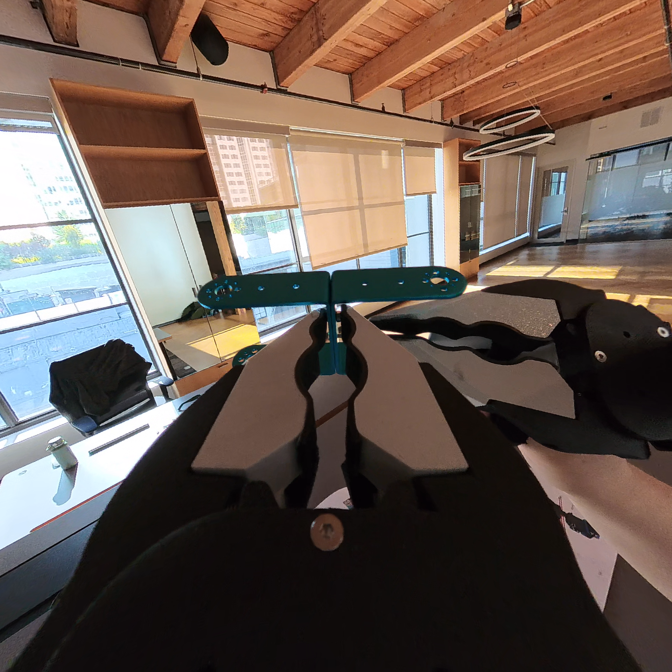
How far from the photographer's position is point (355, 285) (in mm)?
134

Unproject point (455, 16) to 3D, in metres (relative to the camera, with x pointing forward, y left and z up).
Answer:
(2.799, -1.187, 3.174)

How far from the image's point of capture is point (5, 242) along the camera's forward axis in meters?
2.312

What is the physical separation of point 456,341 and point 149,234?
295.5 cm

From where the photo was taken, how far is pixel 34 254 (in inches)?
95.72

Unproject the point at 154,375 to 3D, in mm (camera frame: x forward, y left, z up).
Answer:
(3083, 1988, -434)

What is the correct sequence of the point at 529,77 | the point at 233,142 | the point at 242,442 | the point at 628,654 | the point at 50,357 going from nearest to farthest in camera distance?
the point at 628,654
the point at 242,442
the point at 50,357
the point at 233,142
the point at 529,77

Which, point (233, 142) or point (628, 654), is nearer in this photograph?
point (628, 654)

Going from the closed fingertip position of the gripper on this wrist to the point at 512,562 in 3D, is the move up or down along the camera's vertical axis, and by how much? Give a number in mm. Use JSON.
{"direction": "down", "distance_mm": 52}

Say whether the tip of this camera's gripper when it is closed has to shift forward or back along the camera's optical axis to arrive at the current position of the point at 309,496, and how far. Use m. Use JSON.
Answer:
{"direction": "forward", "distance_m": 0.289}

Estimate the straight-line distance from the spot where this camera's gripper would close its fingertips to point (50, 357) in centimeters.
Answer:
362.9

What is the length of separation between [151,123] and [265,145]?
3.985 ft

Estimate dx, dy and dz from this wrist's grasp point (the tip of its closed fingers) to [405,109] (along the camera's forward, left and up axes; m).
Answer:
(4.483, -1.137, 3.706)

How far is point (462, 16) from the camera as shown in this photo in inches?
108.79

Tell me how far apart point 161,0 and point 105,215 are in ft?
5.472

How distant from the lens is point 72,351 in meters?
2.721

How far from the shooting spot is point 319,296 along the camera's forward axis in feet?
0.428

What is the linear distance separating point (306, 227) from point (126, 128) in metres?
2.075

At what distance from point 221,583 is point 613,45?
6241 millimetres

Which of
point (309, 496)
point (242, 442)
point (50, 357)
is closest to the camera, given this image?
point (242, 442)

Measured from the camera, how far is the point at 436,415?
77 mm

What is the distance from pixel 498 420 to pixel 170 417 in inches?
75.40

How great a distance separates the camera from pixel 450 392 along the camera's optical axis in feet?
0.277

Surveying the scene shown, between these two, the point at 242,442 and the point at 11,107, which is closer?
the point at 242,442

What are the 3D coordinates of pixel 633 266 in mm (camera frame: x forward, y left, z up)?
(4890, -5163, 1199)

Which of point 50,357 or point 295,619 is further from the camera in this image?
point 50,357

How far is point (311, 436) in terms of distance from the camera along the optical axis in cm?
7.5
